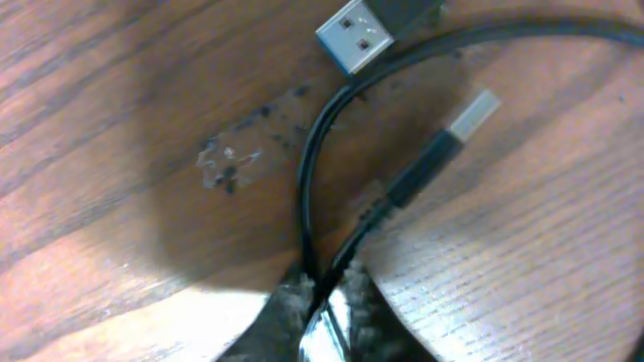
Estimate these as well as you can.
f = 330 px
- Guess how far the spot at (466, 295) is from the lens. Measure in mm. Roughly is fine.
- The depth is 105 mm.
- Not the pixel distance, the real one: how far is the spot at (605, 153) from the thinner black plug at (455, 128)? Measure in mm. Roughly is fine.
- They're about 47 mm apart.
- What's the range from the camera to the thinner black plug at (455, 128)? Measure in mm. Roughly is fine.
- I'd estimate 91 mm.
- is the silver USB plug at (354, 36) closer than 40 mm to the camera
- no
- Estimate depth: the spot at (278, 243). Measure in mm. Roughly is fine.
- The spot at (278, 243) sits about 98 mm away.
- How much distance lies between the silver USB plug at (354, 36) and the spot at (466, 295), point to point? Measure in mm. Roughly is fine.
- About 86 mm, straight-line.
